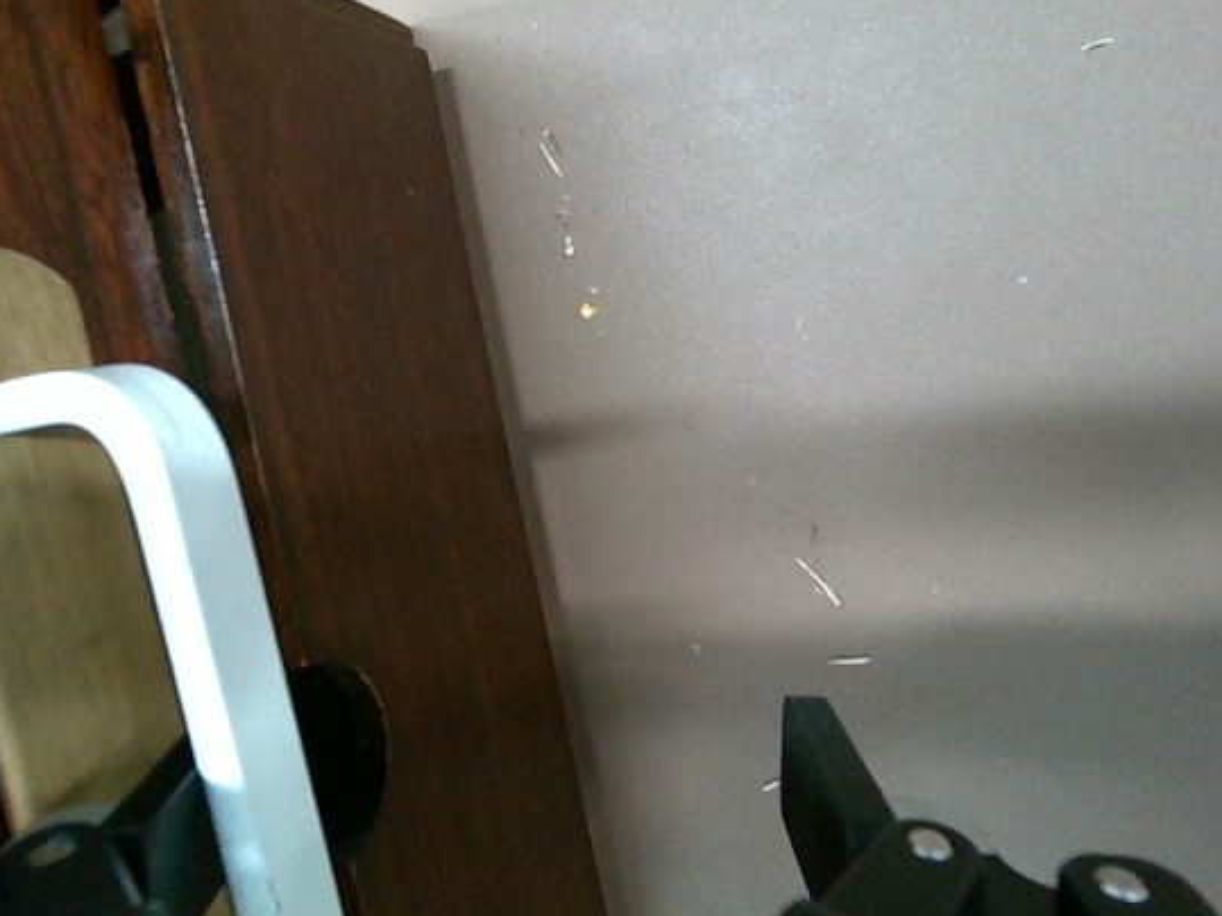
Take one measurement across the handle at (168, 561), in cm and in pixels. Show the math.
True size ≈ 8.2 cm
Endpoints: (68, 370), (330, 868)
Apparent size = √((330 - 68)² + (868 - 370)²) = 563 px
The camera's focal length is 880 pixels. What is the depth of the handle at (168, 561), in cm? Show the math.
Distance = focal length × true size / apparent size = 880 × 8.2 / 563 = 12.8 cm
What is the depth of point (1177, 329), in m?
0.205
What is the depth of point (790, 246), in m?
0.236
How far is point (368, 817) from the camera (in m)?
0.173
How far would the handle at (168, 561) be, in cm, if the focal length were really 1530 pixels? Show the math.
Distance = focal length × true size / apparent size = 1530 × 8.2 / 563 = 22.3 cm
